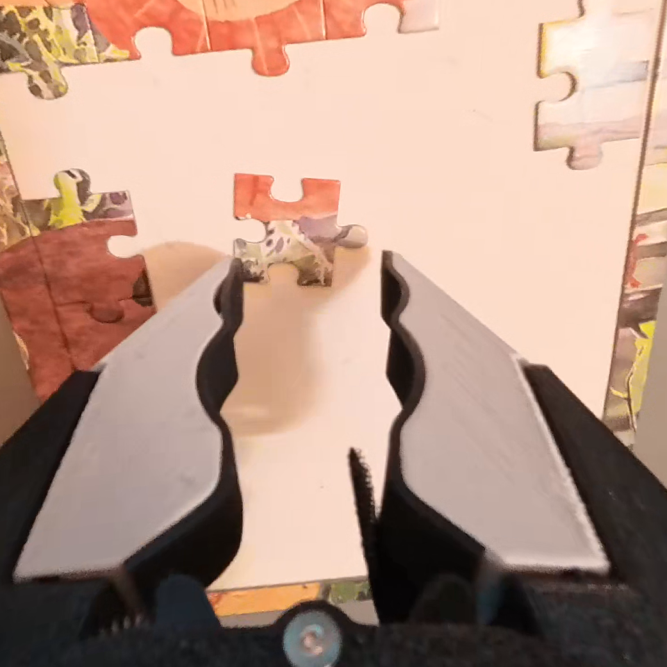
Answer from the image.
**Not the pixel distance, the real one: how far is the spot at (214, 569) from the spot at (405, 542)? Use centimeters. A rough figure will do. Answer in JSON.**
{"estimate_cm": 3}

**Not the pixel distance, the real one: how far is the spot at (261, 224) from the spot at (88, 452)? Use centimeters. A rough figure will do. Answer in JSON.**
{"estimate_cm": 10}

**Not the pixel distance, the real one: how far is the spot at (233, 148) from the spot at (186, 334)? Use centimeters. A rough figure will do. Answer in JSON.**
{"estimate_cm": 7}

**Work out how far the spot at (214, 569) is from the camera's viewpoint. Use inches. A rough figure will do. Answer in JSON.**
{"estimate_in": 3}

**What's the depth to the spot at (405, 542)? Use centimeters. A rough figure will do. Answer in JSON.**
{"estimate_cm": 8}

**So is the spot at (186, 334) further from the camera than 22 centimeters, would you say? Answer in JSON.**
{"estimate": false}

